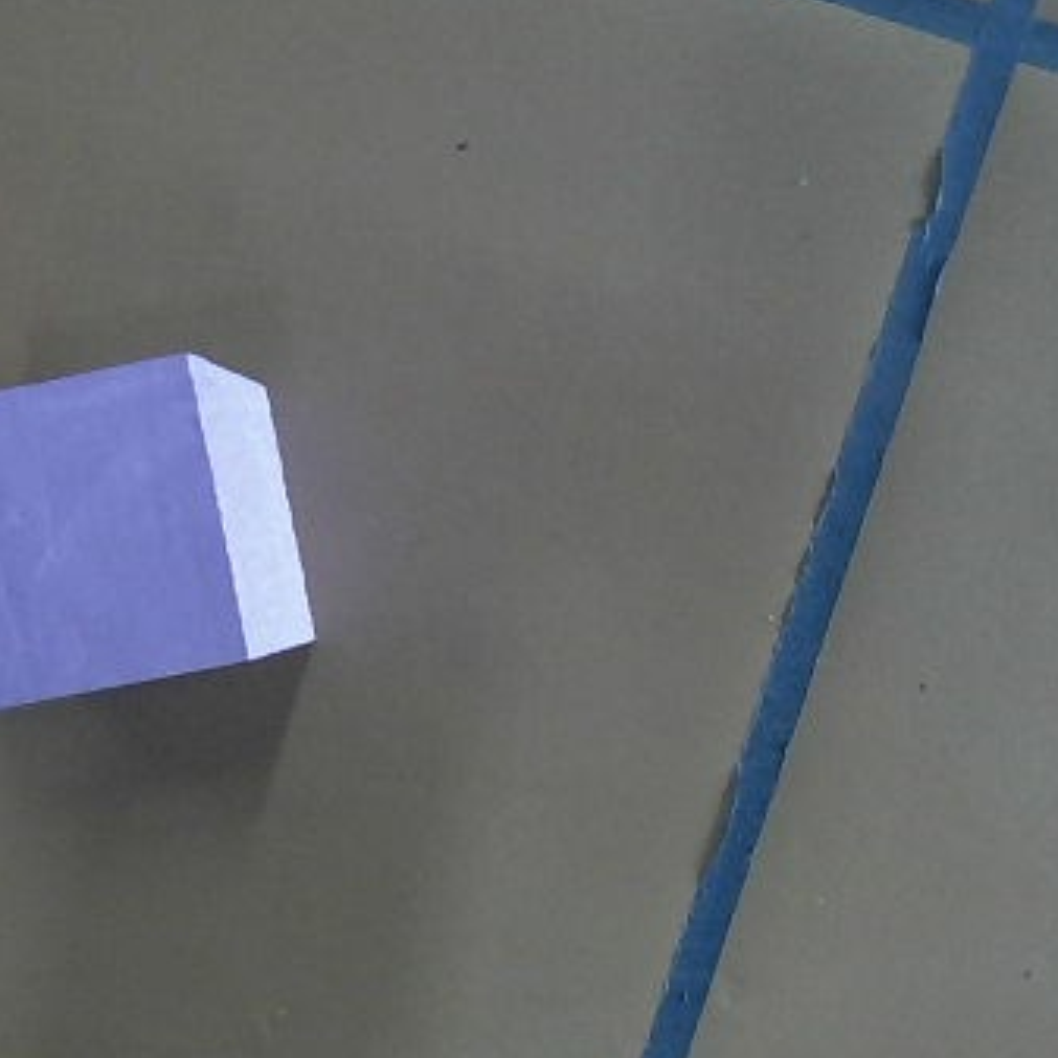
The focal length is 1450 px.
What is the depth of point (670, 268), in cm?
33.2
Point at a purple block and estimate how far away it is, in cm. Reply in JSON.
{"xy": [102, 513], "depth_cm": 27.9}
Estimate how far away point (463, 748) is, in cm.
34.0
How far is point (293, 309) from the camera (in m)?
0.335
